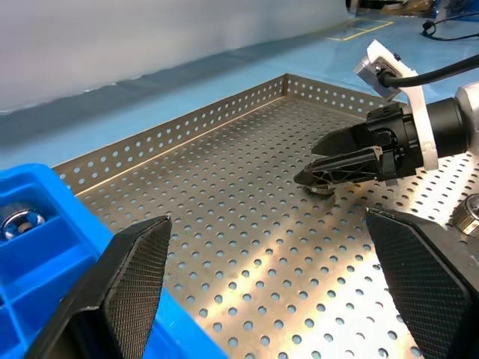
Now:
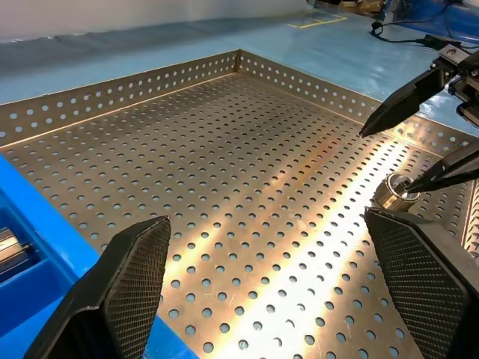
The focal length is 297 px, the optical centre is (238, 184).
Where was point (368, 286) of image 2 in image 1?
hidden
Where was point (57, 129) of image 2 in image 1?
[125, 170]
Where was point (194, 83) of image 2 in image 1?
[244, 112]
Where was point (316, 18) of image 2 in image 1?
[359, 27]
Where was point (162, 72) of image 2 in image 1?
[215, 106]
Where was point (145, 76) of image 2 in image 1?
[199, 113]
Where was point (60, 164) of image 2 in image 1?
[131, 206]
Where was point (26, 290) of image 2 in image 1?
hidden
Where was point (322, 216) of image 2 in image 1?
hidden
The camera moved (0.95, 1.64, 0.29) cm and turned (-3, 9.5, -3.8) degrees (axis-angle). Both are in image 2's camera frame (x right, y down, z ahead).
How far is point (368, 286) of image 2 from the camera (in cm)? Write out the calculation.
Same point in image 1: hidden, so can't triangulate
Estimated depth: about 22.1 cm
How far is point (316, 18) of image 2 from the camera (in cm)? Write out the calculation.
Same point in image 1: (359, 27)
Lens distortion: small
With the camera's turn undone = (359, 27) rotated by (3, -9.5, 3.8) degrees = (317, 22)
Parallax in y = 22 - 18 = 4 px, too small to triangulate
Estimated depth: about 102.4 cm
